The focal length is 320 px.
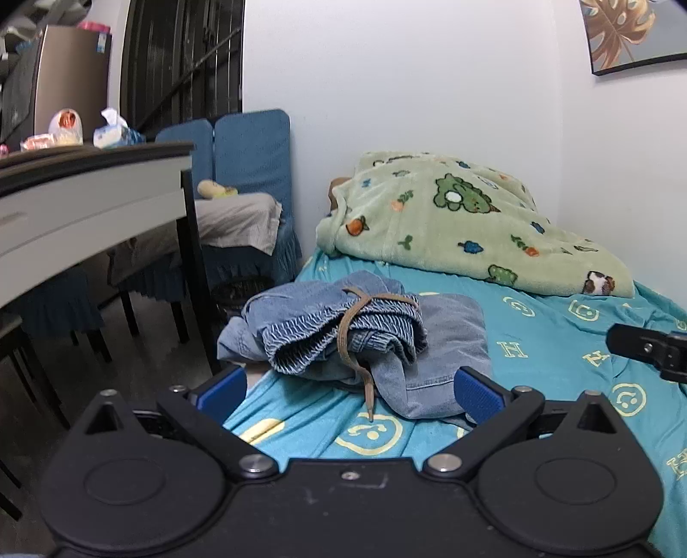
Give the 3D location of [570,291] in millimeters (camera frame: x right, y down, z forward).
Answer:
(522, -8, 633)

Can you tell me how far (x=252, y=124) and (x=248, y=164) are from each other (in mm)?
185

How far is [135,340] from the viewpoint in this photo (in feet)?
3.882

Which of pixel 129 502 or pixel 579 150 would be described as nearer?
pixel 129 502

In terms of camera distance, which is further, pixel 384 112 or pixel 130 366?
pixel 384 112

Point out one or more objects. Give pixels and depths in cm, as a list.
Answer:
- green cartoon blanket (464, 223): 77.7 cm
- brown drawstring (343, 338): 32.6 cm
- teal sheet (554, 339): 50.5 cm
- desk (86, 202): 40.9 cm

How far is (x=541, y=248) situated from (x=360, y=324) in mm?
646

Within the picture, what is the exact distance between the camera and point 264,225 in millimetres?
969

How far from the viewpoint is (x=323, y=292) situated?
443 mm

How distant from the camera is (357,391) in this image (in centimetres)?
37.3

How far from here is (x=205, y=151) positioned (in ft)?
3.958

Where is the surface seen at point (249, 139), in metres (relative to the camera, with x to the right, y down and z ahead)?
(-0.438, -0.670, 1.215)

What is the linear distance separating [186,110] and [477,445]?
1868 millimetres

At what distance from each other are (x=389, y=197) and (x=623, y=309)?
2.225 feet

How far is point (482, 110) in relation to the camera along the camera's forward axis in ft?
3.766

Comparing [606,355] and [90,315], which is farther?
[90,315]

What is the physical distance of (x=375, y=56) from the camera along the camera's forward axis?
1.101m

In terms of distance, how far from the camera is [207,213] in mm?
962
